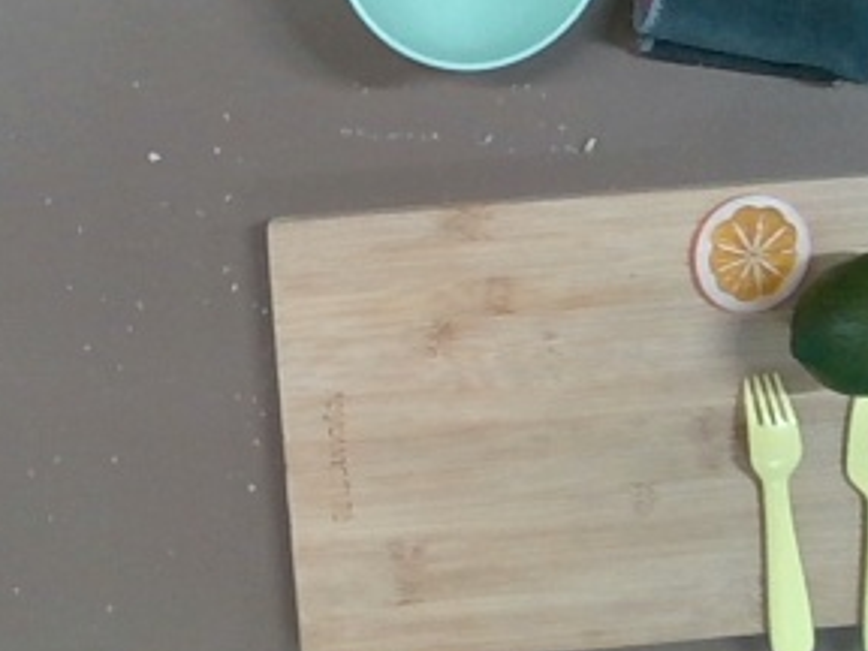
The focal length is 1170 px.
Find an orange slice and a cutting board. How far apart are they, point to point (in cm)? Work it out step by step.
Orange slice: pixel (754, 245), depth ≈ 55.9 cm
Cutting board: pixel (513, 414), depth ≈ 57.9 cm
Offset across the image ≈ 14.0 cm
Depth offset = 57.9 - 55.9 = 2.0 cm
Straight-line distance = √(offset across the image² + depth offset²) = √(14.0² + 2.0²) = 14.1 cm
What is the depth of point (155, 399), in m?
0.589
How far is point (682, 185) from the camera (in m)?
0.571
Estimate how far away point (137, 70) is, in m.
0.558
